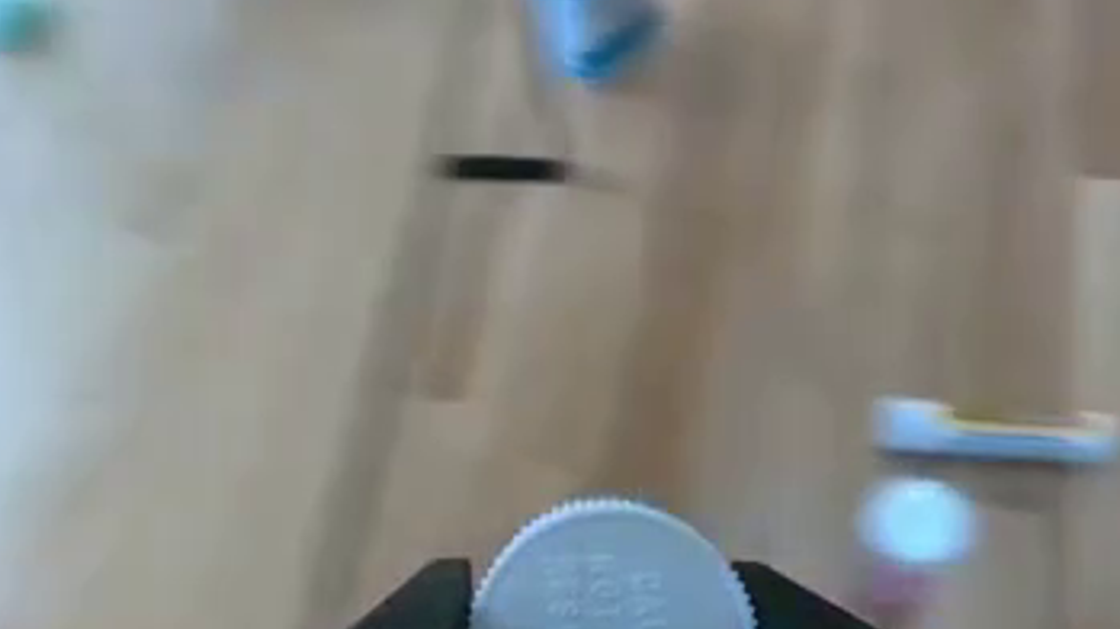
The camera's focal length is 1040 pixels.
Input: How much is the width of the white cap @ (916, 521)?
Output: 33 mm
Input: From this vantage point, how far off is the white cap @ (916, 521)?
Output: 303 mm
